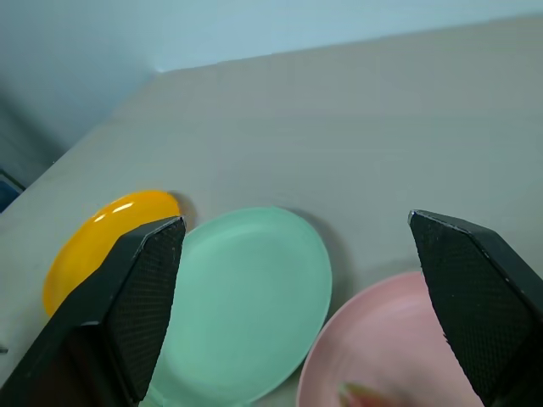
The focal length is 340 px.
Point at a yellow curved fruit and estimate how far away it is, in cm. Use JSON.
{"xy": [86, 250], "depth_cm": 45.4}
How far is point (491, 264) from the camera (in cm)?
6.7
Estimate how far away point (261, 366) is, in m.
0.25
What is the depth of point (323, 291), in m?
0.27
